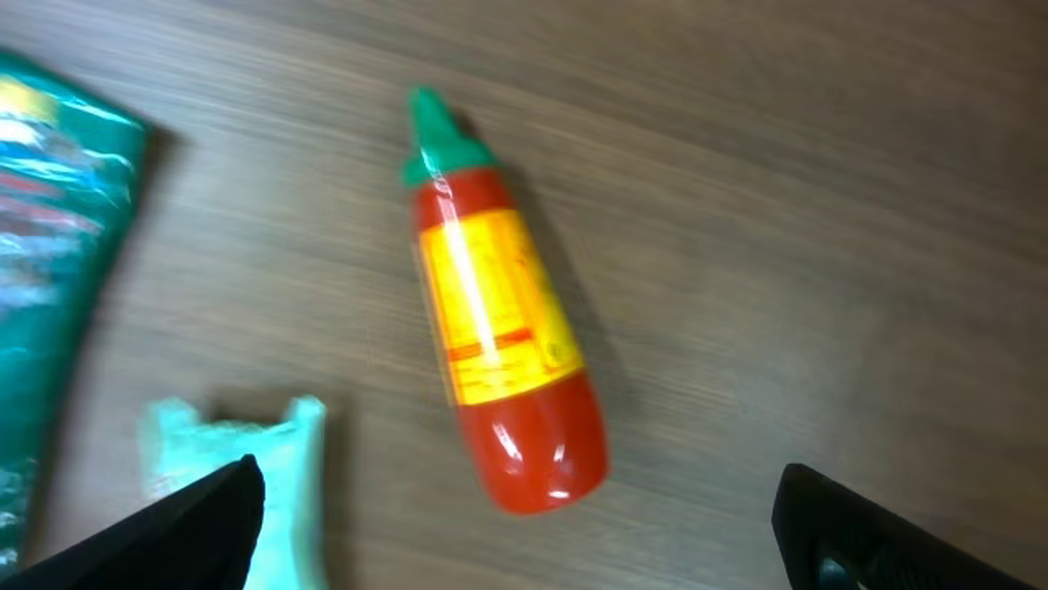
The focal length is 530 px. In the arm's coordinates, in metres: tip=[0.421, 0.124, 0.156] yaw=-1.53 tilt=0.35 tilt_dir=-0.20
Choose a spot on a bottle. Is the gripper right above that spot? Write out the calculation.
Bottle: pixel (521, 395)
Where the gripper would land: (493, 351)
Offset right in the picture ≈ 0.011 m
Offset up in the picture ≈ -0.017 m
Picture right, in the arm's axes = (cos(yaw), sin(yaw)) = (cos(-1.53), sin(-1.53)) = (0.041, -0.999)
Picture up, in the arm's axes = (-sin(yaw), cos(yaw)) = (0.999, 0.041)
Move = offset right × picture right + offset up × picture up = 0.011 × (0.041, -0.999) + (-0.017) × (0.999, 0.041) = (-0.017, -0.012) m
Goal = tip + move = (0.421, 0.124) + (-0.017, -0.012) = (0.404, 0.112) m
Distance to move = √((-0.017)² + (-0.012)²) = 0.021 m
Lined up (within 0.02 m)? 0.021 ≥ 0.02, so no
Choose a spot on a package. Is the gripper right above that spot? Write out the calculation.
Package: pixel (190, 444)
Where the gripper would land: (493, 351)
Offset right in the picture ≈ -0.137 m
Offset up in the picture ≈ -0.046 m
Picture right, in the arm's axes = (cos(yaw), sin(yaw)) = (cos(-1.53), sin(-1.53)) = (0.041, -0.999)
Picture up, in the arm's axes = (-sin(yaw), cos(yaw)) = (0.999, 0.041)
Move = offset right × picture right + offset up × picture up = -0.137 × (0.041, -0.999) + (-0.046) × (0.999, 0.041) = (-0.052, 0.135) m
Goal = tip + move = (0.421, 0.124) + (-0.052, 0.135) = (0.369, 0.259) m
Distance to move = √((-0.052)² + 0.135²) = 0.145 m
Lined up (within 0.02 m)? 0.145 ≥ 0.02, so no
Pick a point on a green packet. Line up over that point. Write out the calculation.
Green packet: pixel (71, 138)
Where the gripper would land: (493, 351)
Offset right in the picture ≈ -0.186 m
Offset up in the picture ≈ 0.091 m
Picture right, in the arm's axes = (cos(yaw), sin(yaw)) = (cos(-1.53), sin(-1.53)) = (0.041, -0.999)
Picture up, in the arm's axes = (-sin(yaw), cos(yaw)) = (0.999, 0.041)
Move = offset right × picture right + offset up × picture up = -0.186 × (0.041, -0.999) + 0.091 × (0.999, 0.041) = (0.083, 0.190) m
Goal = tip + move = (0.421, 0.124) + (0.083, 0.190) = (0.504, 0.314) m
Distance to move = √(0.083² + 0.190²) = 0.207 m
Already lined up (within 0.02 m)? 0.207 ≥ 0.02, so no
